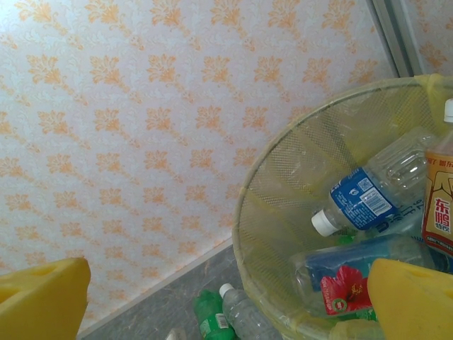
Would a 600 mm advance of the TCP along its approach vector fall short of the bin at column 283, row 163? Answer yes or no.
no
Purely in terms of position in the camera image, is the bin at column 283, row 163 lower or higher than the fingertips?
The bin at column 283, row 163 is higher in the camera image.
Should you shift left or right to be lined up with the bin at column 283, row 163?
From what I can see, right.
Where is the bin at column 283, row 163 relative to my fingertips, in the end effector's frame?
Move 70 mm right, 80 mm down and 258 mm forward.
